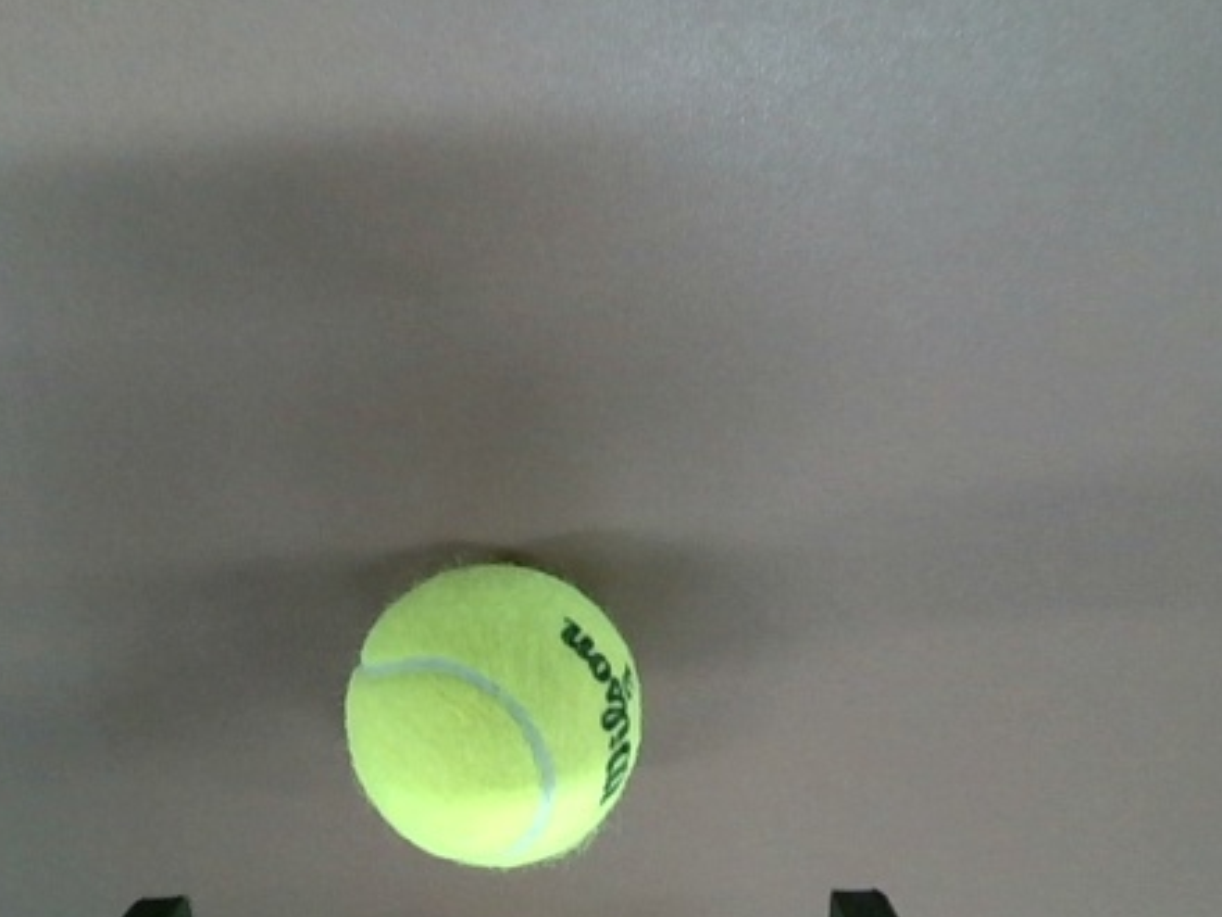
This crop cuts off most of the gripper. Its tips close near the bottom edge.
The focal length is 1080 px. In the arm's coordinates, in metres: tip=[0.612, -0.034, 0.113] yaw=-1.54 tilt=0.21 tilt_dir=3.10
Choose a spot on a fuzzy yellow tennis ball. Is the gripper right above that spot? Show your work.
Fuzzy yellow tennis ball: at (495, 684)
Going straight down, the gripper lands at: (533, 713)
Offset right in the picture: about -0.008 m
Offset up in the picture: about 0.005 m
Picture right, in the arm's axes = (cos(yaw), sin(yaw)) = (cos(-1.54), sin(-1.54)) = (0.031, -1.000)
Picture up, in the arm's axes = (-sin(yaw), cos(yaw)) = (1.000, 0.031)
Move = offset right * picture right + offset up * picture up = -0.008 * (0.031, -1.000) + 0.005 * (1.000, 0.031) = (0.005, 0.008) m
Goal = tip + move = (0.612, -0.034) + (0.005, 0.008) = (0.617, -0.026) m
Distance to move = sqrt(0.005^2 + 0.008^2) = 0.009 m
Lined up (within 0.02 m)? 0.009 < 0.02, so yes
